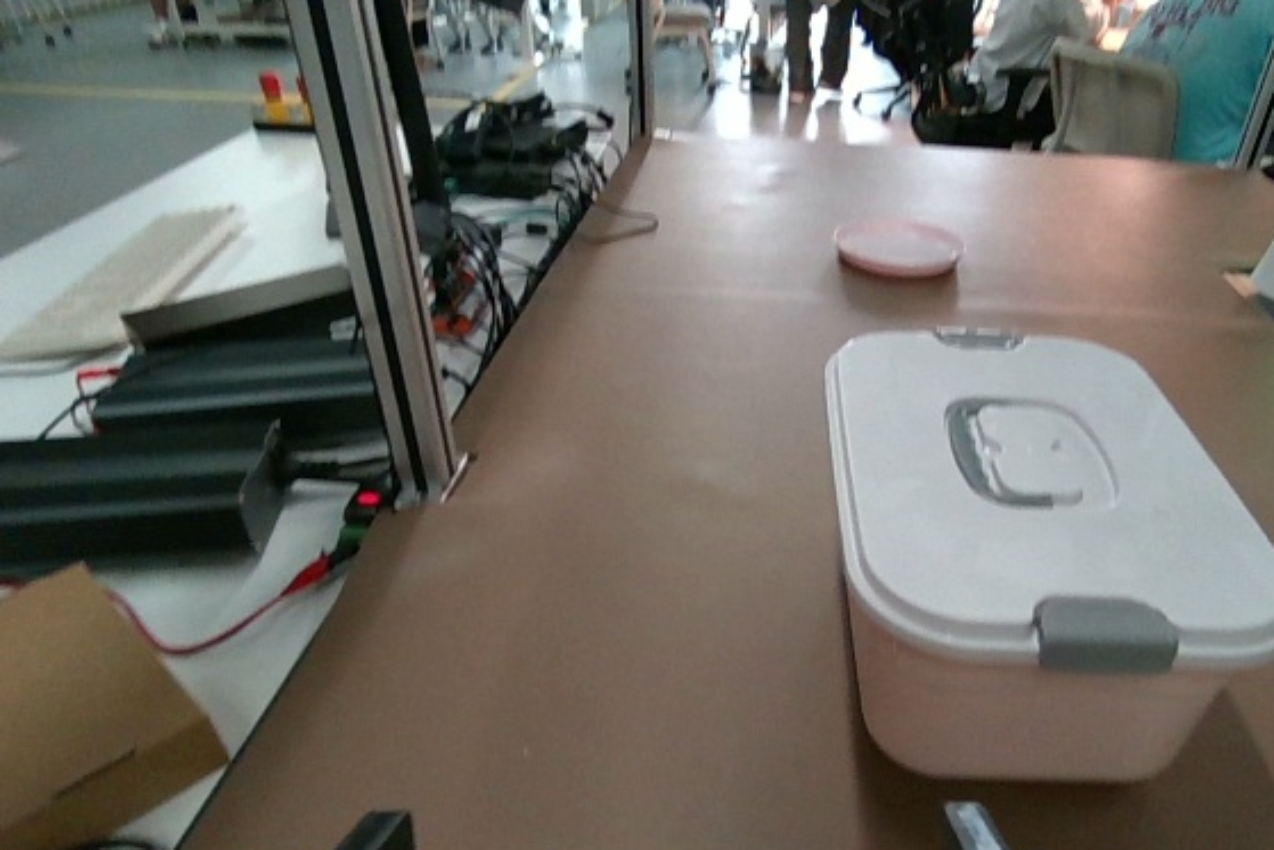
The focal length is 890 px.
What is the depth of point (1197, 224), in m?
1.399
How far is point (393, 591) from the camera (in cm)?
65.7
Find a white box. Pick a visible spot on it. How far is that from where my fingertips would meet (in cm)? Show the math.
Where the fingertips would meet: at (681, 822), depth ≈ 16.4 cm
White box: at (1060, 575), depth ≈ 45.1 cm
Ahead = object depth − fingertip depth = 45.1 − 16.4 = 28.7 cm
Right of the fingertips ≈ 17.6 cm
Down from the fingertips ≈ -1.8 cm
Straight-line distance = √(ahead² + right² + down²) = √(28.7² + 17.6² + (-1.8)²) = 33.7 cm
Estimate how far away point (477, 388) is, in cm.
91.0
